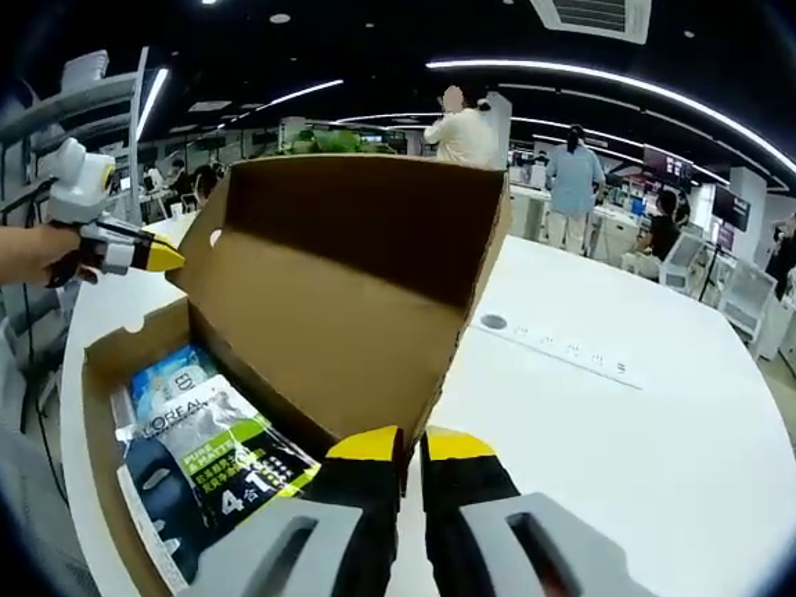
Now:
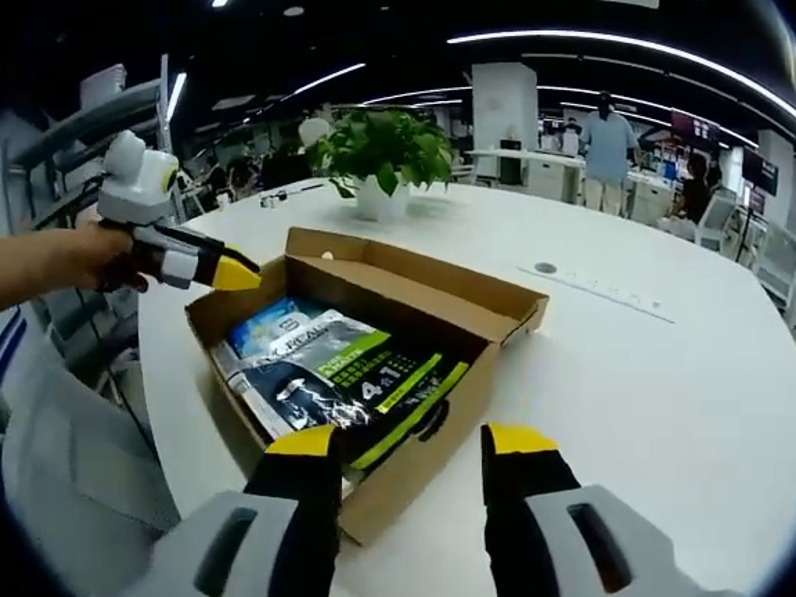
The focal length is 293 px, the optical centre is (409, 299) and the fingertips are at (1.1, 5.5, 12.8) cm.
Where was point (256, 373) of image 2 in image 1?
[131, 447]
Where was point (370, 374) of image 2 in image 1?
[234, 480]
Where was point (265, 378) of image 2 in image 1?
[137, 456]
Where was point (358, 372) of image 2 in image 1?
[223, 474]
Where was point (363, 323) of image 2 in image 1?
[246, 401]
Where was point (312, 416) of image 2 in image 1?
[170, 521]
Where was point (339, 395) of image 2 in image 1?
[199, 502]
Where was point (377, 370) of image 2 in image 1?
[243, 476]
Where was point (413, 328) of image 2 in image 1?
[289, 425]
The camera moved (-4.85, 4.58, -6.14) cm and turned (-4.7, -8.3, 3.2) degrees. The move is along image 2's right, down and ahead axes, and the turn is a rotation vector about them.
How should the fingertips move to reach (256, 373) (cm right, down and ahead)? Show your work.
Same point in image 1: (131, 447)
Lens distortion: too large to triangulate
Depth by eye ≈ 21.1 cm
Right of the camera ≈ -12.5 cm
Down from the camera ≈ 6.0 cm
From the fingertips = (right, down, depth) - fingertips = (-12.5, 6.0, 21.1) - (1.1, 5.5, 12.8) = (-13.6, 0.5, 8.3) cm
If I closed now, would that point be between the fingertips? no
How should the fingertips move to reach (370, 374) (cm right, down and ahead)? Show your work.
Same point in image 1: (234, 480)
Lens distortion: too large to triangulate
Depth by eye ≈ 20.8 cm
Right of the camera ≈ -2.9 cm
Down from the camera ≈ 5.5 cm
From the fingertips = (right, down, depth) - fingertips = (-2.9, 5.5, 20.8) - (1.1, 5.5, 12.8) = (-4.0, 0.0, 8.0) cm
If I closed now, would that point be between the fingertips? no
